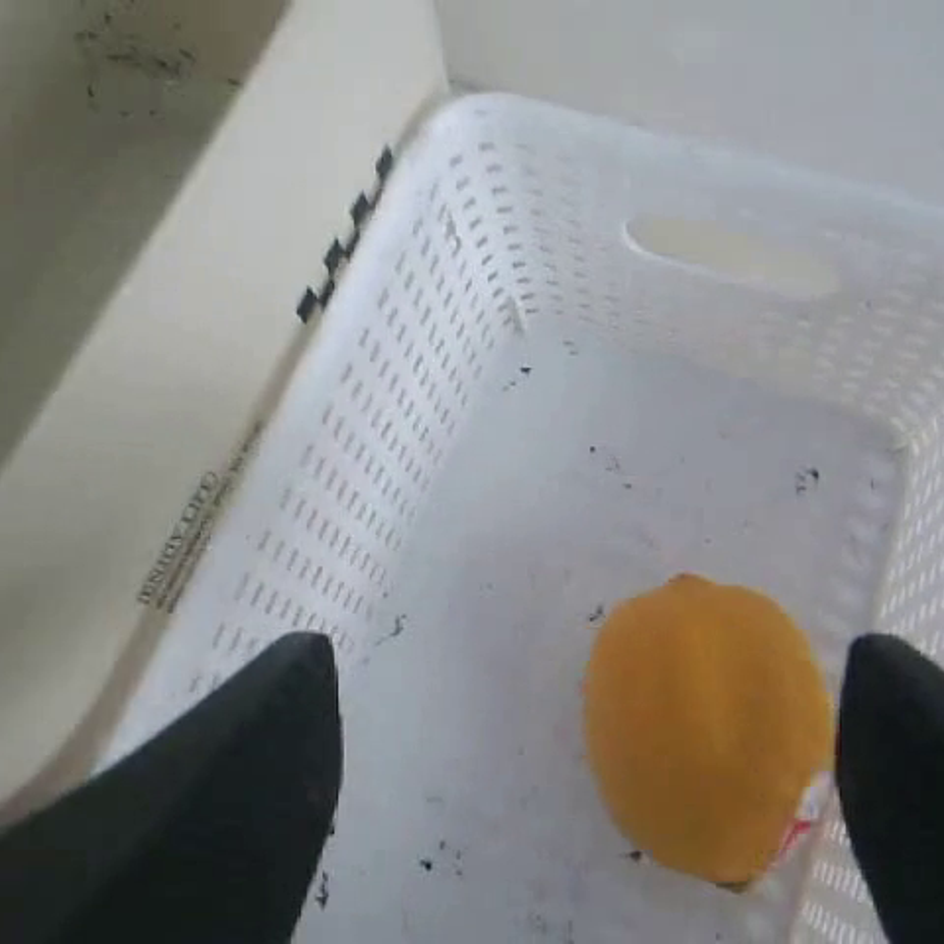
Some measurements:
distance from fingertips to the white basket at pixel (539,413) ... 0.174 meters
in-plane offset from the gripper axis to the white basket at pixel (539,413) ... left by 0.011 meters and down by 0.024 meters
